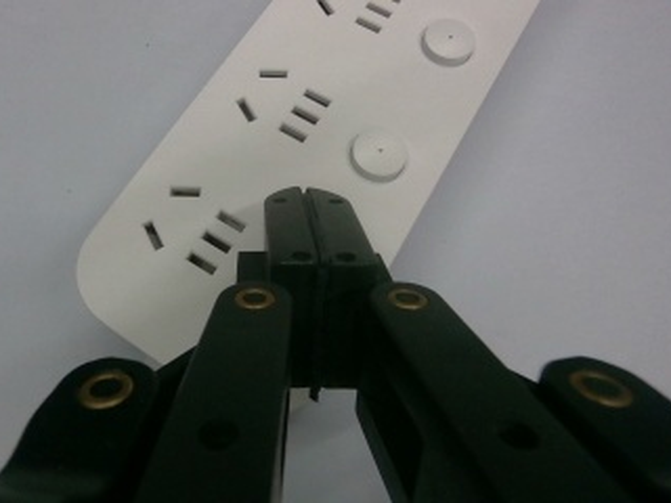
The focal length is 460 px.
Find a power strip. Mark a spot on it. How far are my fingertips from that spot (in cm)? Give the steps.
Where the fingertips would meet: pixel (311, 259), depth ≈ 11.2 cm
Power strip: pixel (288, 158), depth ≈ 11.8 cm
Ahead = object depth − fingertip depth = 11.8 − 11.2 = 0.6 cm
Right of the fingertips ≈ -0.5 cm
Down from the fingertips ≈ -2.6 cm
Total distance = √(ahead² + right² + down²) = √(0.6² + (-0.5)² + (-2.6)²) = 2.7 cm
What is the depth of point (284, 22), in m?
0.131
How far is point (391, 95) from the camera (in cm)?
12.4
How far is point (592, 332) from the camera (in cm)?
13.3
